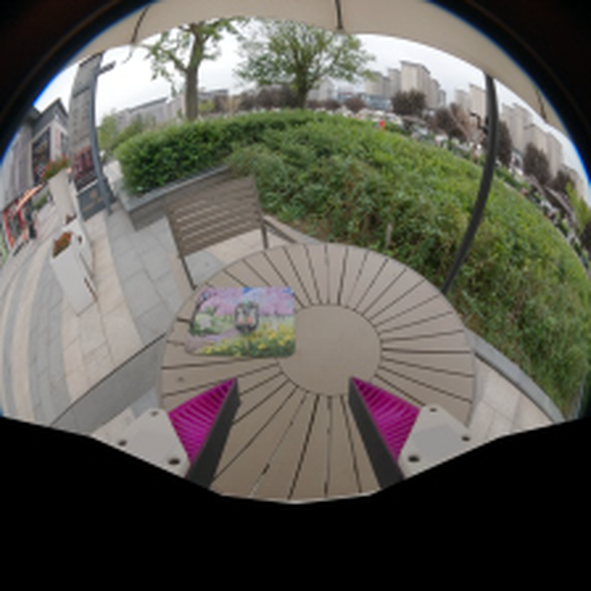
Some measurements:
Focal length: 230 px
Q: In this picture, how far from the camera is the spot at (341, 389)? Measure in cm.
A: 45.2cm
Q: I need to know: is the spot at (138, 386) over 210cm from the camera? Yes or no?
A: No
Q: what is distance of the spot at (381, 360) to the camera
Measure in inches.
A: 19.7in
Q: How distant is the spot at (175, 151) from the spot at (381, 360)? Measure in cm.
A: 352.1cm
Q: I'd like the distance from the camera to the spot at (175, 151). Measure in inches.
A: 97.4in
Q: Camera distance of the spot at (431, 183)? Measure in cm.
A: 166.1cm
